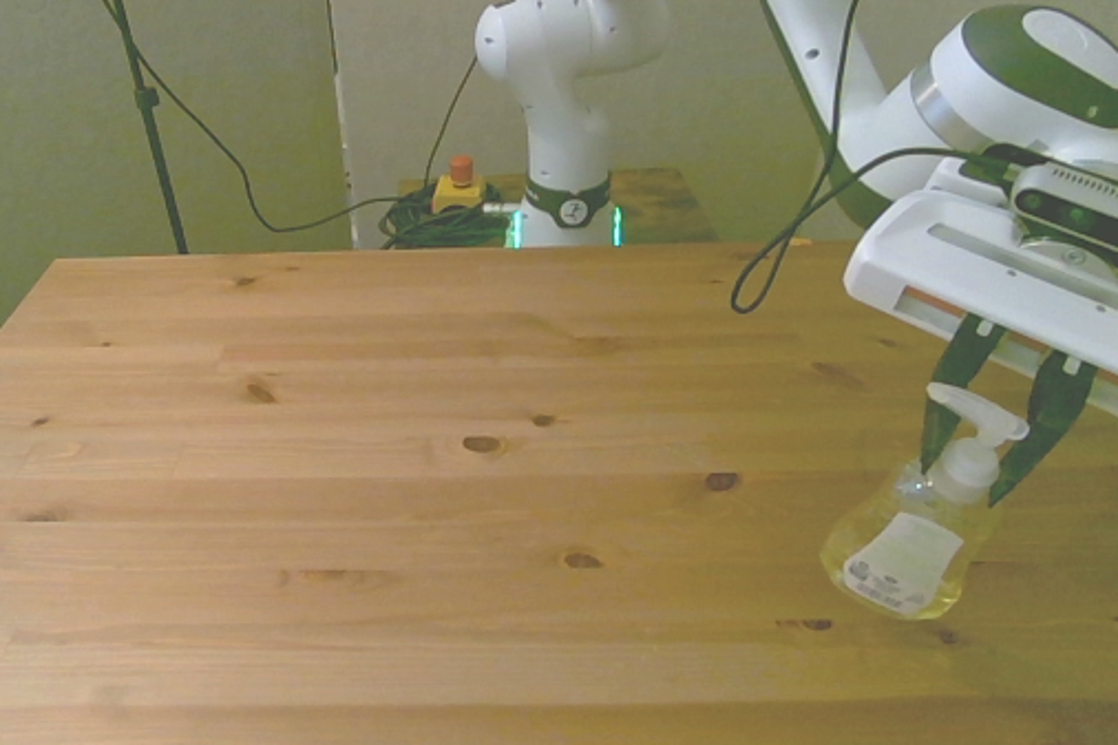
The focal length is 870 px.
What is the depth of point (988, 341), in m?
0.462
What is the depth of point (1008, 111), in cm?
52.0
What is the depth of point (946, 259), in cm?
49.3
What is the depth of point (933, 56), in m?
0.561
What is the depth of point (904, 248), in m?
0.501
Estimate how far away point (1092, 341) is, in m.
0.448
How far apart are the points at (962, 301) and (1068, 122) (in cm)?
14.0
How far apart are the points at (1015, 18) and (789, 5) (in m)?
0.175
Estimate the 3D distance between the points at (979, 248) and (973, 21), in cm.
15.2
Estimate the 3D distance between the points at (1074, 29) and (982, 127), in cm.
7.8
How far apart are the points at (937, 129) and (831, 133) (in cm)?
10.5
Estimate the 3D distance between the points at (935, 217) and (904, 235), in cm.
2.6
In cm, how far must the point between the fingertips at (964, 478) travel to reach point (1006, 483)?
1.8
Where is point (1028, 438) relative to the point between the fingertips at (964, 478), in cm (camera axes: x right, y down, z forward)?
3.1, -1.9, 0.0
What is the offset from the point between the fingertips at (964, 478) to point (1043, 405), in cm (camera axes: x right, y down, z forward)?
4.7, -3.4, 1.1
